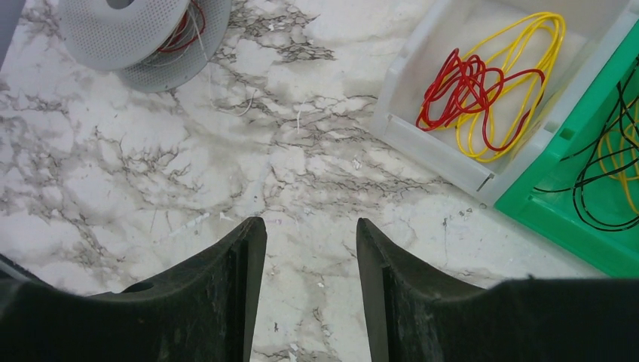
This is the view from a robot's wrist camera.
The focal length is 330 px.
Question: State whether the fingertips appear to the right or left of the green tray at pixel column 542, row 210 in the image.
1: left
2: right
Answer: 1

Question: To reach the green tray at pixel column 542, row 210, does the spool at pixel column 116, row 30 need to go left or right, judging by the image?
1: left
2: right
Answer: 2

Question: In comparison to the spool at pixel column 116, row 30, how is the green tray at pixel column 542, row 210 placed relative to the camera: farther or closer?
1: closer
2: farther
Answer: 1

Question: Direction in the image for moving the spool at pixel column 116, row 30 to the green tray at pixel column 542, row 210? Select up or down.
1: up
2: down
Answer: 2

